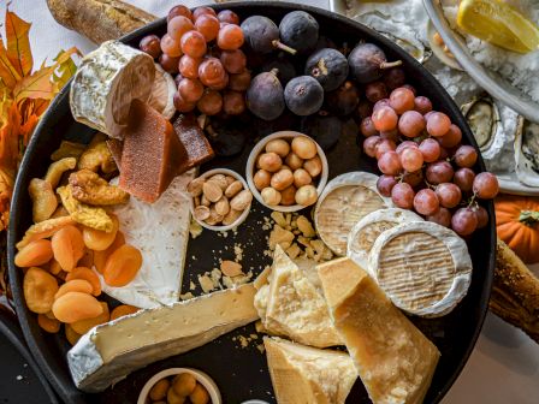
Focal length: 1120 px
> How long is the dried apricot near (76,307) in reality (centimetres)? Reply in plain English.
Judging from the image, the dried apricot near (76,307) is about 4.3 cm long.
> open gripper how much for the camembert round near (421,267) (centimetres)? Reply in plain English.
Side to side, the width of the camembert round near (421,267) is about 9.3 cm.
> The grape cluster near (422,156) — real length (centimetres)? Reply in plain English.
Judging from the image, the grape cluster near (422,156) is about 16.5 cm long.
